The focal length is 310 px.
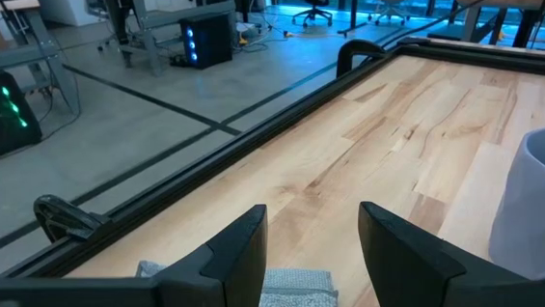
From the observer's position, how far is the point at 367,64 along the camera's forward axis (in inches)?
24.84

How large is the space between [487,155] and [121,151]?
2.108 m

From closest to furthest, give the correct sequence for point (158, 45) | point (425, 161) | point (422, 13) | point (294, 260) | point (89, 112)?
point (294, 260) → point (425, 161) → point (89, 112) → point (158, 45) → point (422, 13)

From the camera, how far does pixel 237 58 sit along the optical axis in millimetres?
3665

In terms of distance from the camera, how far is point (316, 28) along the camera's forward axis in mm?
4732

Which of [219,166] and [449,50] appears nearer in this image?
[219,166]

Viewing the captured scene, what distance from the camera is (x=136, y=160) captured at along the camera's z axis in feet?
6.390

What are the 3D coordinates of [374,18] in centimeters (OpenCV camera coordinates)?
(157.4, -206.6, 478.4)

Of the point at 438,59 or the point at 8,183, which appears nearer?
the point at 438,59

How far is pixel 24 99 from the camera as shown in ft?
7.087

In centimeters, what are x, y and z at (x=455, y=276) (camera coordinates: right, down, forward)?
(3.4, 2.3, 5.6)

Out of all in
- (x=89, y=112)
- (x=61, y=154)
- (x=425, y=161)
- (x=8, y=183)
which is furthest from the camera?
(x=89, y=112)

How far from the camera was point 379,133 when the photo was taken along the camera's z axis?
422mm

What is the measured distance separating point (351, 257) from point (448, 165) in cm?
18.5

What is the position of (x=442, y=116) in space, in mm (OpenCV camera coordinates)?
(253, -55, 457)

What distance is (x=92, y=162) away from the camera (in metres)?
1.962

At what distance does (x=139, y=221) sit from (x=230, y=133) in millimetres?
1886

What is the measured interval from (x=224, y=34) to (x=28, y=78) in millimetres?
1826

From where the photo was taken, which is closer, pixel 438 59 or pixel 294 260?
pixel 294 260

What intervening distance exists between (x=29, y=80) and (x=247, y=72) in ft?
6.295

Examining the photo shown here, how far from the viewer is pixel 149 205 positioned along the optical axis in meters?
0.308

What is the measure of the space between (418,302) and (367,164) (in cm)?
30.7

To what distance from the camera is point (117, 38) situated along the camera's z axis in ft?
11.374
